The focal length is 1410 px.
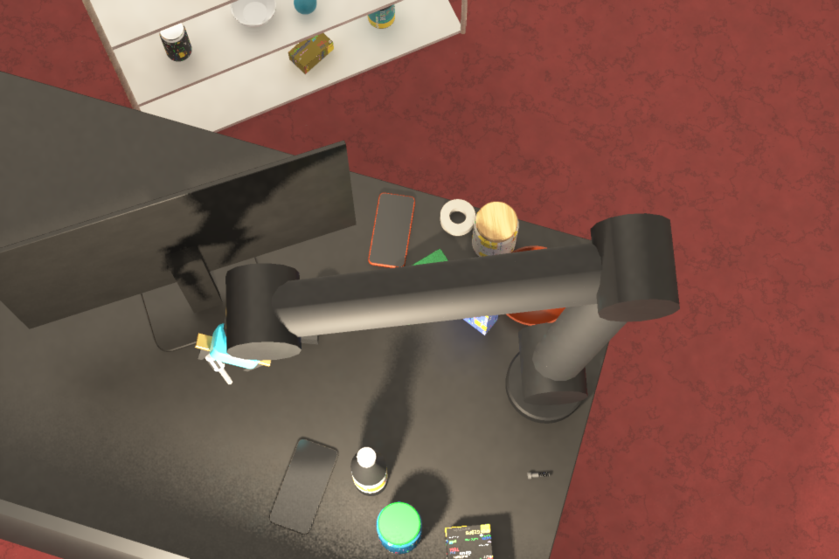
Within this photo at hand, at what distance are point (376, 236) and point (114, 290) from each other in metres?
0.501

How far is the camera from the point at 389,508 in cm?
236.4

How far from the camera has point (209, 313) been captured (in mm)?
2582

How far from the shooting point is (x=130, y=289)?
95.77 inches

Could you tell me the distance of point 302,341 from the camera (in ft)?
8.397

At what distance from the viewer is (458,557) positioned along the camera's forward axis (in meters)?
2.400

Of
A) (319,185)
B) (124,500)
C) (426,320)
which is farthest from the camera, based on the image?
(124,500)

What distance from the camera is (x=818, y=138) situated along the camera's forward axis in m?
3.701

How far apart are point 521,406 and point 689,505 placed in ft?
3.535

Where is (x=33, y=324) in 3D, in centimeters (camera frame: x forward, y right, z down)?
(243.5, -66.7, 7.8)

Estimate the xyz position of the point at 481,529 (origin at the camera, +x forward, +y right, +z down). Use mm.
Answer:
(2414, 107, 429)

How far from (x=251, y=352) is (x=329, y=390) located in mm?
495

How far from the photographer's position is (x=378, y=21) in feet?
12.256

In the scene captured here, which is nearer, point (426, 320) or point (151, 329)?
point (426, 320)

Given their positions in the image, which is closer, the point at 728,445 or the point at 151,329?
the point at 151,329

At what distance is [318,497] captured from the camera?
2484mm

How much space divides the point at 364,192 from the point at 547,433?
56.9 cm

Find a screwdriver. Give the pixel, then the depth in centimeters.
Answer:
[218, 367], 227.6 centimeters

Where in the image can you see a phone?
[303, 486]
